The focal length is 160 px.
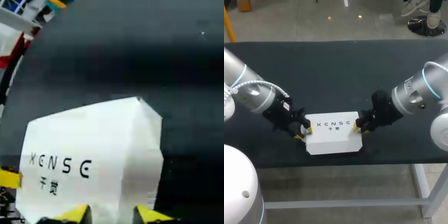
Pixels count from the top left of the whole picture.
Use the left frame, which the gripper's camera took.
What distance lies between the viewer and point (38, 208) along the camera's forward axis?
0.477 feet

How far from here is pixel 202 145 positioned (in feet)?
0.371

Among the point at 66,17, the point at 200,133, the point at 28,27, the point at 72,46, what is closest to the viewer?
the point at 200,133

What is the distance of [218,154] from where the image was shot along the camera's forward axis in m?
0.102

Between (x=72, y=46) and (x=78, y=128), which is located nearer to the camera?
(x=78, y=128)

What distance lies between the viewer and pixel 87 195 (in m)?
0.104

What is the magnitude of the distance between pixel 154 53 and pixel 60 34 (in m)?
0.348

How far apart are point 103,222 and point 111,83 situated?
159mm

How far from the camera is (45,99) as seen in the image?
0.318m

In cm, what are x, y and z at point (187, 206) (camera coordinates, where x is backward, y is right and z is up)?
(-10.1, 6.2, -7.2)

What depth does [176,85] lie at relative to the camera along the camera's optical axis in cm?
14.7

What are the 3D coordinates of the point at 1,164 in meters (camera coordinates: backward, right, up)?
(-0.448, -0.397, -0.165)

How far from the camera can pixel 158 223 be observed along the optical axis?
73 millimetres

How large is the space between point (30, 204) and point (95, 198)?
122 mm

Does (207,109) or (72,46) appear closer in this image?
(207,109)

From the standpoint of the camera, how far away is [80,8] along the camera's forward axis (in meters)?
0.409

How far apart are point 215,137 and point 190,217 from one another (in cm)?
6.8
